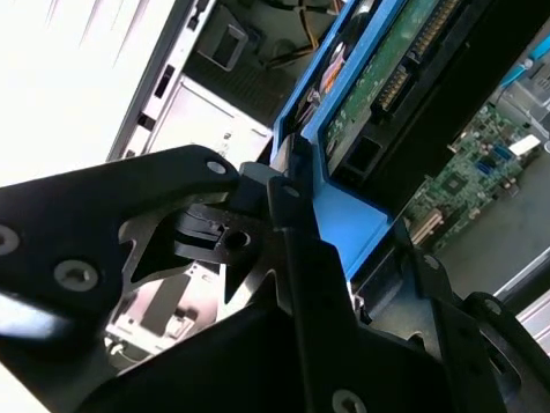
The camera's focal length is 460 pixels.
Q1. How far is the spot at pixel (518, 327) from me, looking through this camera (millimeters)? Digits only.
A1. 115

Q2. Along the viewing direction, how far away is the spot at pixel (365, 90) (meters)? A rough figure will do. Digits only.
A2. 0.14

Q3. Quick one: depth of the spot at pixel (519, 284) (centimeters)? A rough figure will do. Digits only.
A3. 37

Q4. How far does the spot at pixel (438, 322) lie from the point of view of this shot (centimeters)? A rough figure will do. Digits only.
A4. 9

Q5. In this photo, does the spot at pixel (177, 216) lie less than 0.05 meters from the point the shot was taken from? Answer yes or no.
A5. no

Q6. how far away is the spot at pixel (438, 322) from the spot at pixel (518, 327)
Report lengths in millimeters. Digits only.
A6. 36

